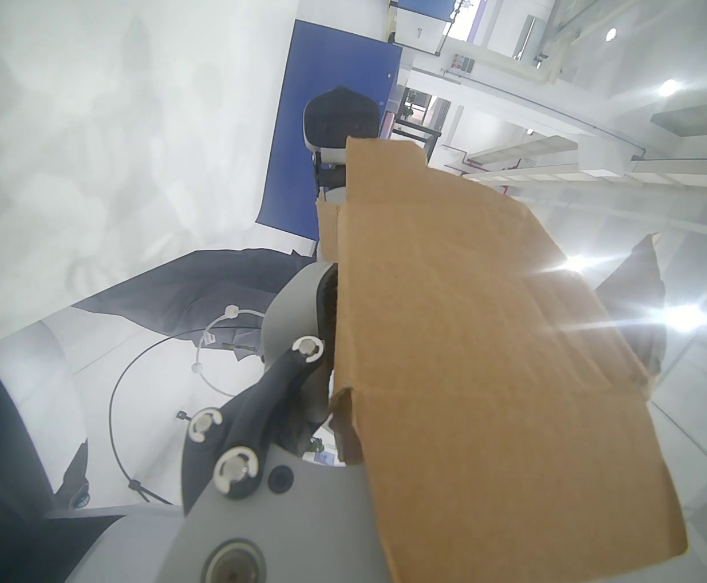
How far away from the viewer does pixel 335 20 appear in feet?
7.58

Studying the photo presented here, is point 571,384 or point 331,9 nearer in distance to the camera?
point 571,384

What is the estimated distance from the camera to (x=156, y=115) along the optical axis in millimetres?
231

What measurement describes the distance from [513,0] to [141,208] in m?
7.09

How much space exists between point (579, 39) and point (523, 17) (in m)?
1.03

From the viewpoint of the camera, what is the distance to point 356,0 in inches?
103.50

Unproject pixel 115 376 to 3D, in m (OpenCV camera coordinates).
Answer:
(-1.060, 0.381, 1.131)

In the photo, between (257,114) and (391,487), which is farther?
(257,114)

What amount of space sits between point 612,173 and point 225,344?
6565 millimetres

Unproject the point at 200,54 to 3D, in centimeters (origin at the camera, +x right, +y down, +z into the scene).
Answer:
(-15.6, -24.3, 25.7)

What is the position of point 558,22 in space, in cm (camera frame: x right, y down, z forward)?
(352.0, -460.0, 424.0)

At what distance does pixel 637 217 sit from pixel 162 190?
22.077 feet

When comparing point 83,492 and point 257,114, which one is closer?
point 257,114

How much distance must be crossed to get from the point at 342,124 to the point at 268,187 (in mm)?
380

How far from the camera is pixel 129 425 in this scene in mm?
1333

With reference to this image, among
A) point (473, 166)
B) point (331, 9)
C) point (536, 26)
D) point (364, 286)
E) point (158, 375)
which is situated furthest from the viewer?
point (473, 166)

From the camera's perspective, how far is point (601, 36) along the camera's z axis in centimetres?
397.0

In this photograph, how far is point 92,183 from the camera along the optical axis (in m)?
0.19

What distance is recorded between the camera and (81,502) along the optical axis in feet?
1.99

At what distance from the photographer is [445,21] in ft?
13.11

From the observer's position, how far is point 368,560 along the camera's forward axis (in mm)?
46

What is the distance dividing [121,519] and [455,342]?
50.8cm

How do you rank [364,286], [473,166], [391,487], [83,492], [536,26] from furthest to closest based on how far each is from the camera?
1. [473,166]
2. [536,26]
3. [83,492]
4. [364,286]
5. [391,487]
